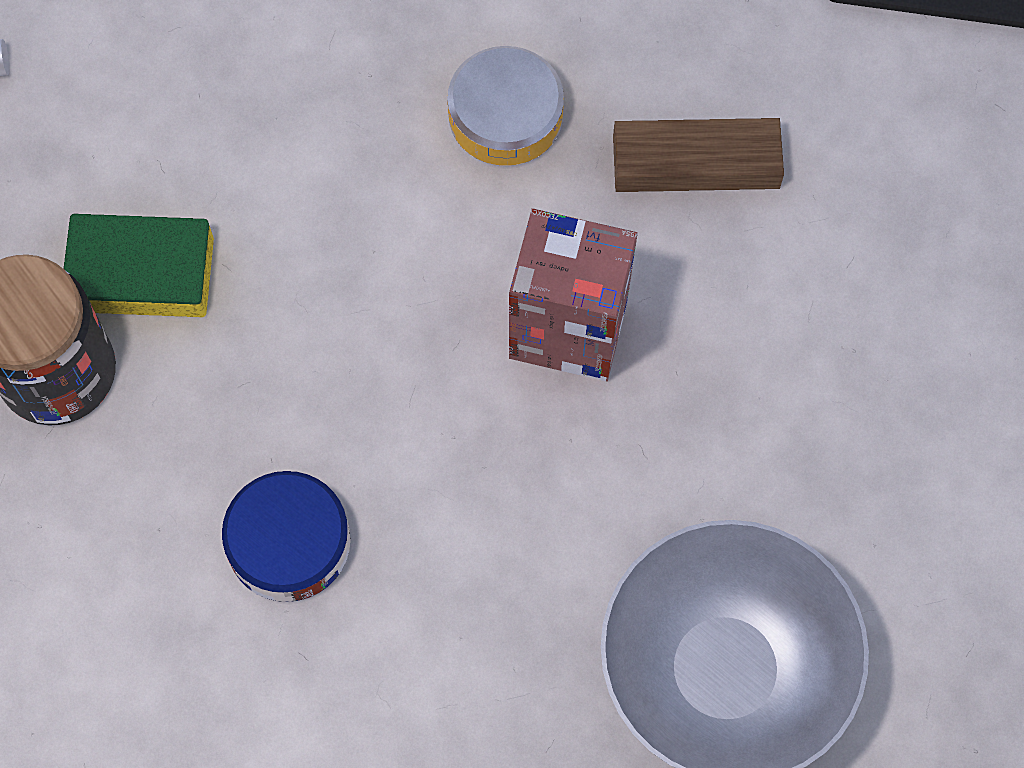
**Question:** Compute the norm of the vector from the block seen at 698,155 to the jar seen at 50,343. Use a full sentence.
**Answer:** The straight-line distance between the block seen at 698,155 and the jar seen at 50,343 is 48 centimetres.

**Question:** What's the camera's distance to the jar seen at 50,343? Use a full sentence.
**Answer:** The jar seen at 50,343 has a depth from the camera of 132 centimetres.

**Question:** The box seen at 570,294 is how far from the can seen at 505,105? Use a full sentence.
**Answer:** The Euclidean distance from the can seen at 505,105 to the box seen at 570,294 measures 21 centimetres.

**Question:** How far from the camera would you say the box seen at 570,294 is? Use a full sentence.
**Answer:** Seen from the camera, the box seen at 570,294 lies at a depth of 133 centimetres.

